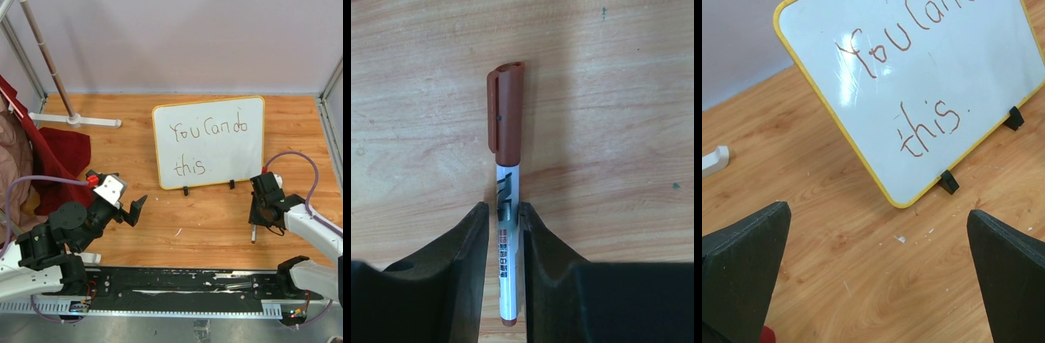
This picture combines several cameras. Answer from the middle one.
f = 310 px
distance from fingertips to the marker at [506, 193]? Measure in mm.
Close to 15 mm.
